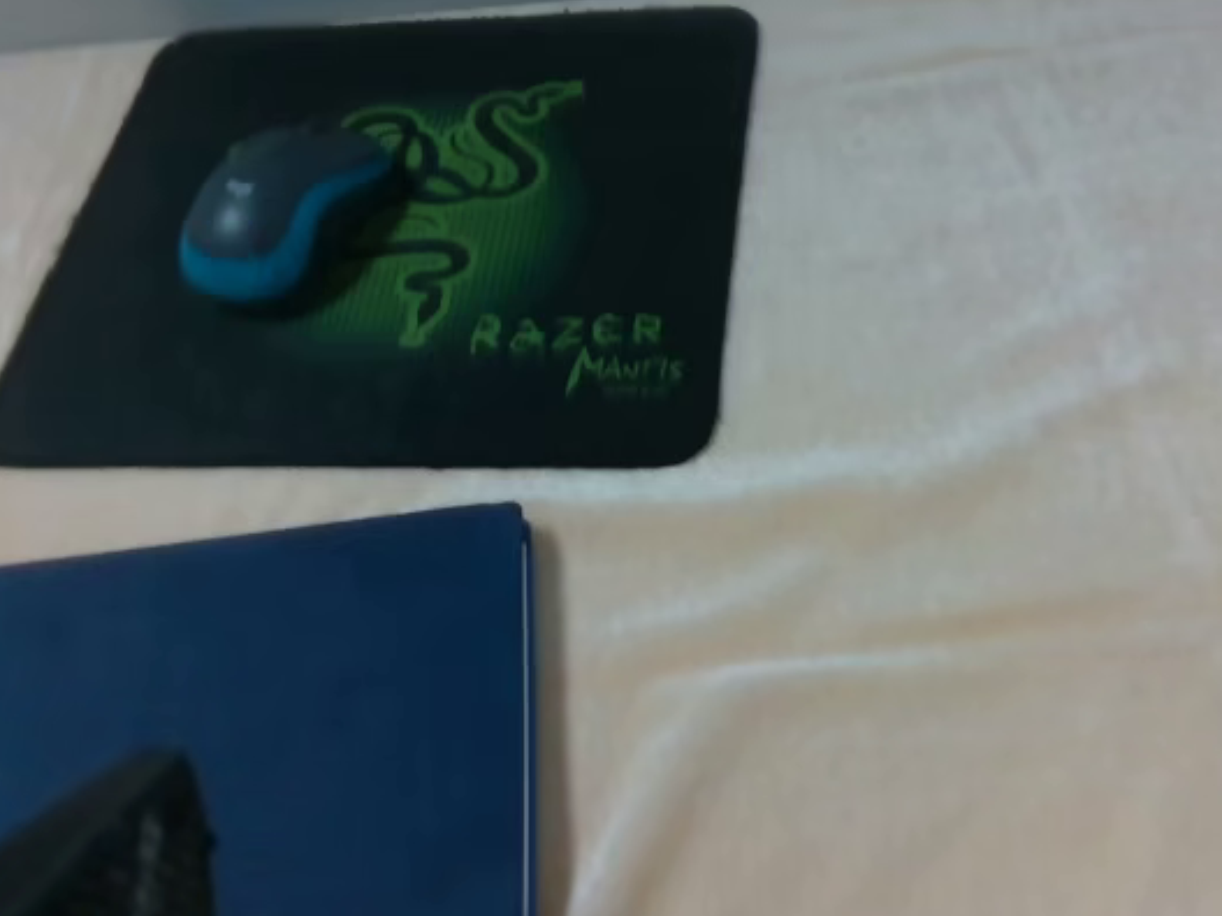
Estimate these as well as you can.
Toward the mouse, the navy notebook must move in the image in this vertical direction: up.
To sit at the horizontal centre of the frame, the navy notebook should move right.
